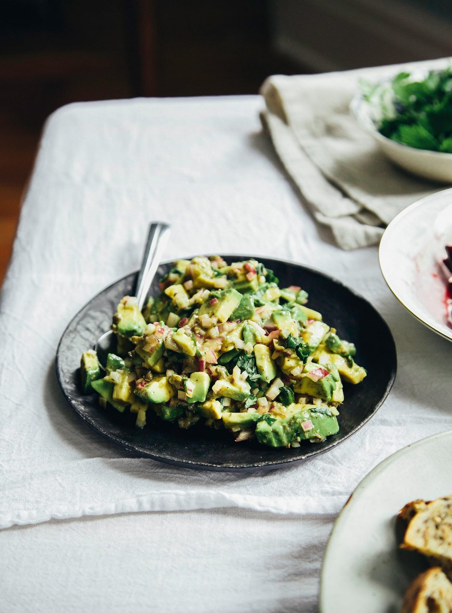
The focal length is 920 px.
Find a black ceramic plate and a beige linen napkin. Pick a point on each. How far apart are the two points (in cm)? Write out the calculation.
Black ceramic plate: at (220, 441), depth ≈ 61.8 cm
Beige linen napkin: at (338, 152), depth ≈ 98.9 cm
Gap in the image plane ≈ 28.6 cm
Depth gap = 98.9 − 61.8 = 37.1 cm
Straight-line distance = √(gap in the image plane² + depth gap²) = √(28.6² + 37.1²) = 46.8 cm
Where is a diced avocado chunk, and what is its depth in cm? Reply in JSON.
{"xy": [295, 426], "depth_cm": 60.4}
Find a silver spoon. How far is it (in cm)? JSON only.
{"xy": [142, 282], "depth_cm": 75.5}
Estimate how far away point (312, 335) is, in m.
0.665
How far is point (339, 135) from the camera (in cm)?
101.8
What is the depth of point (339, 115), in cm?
105.2
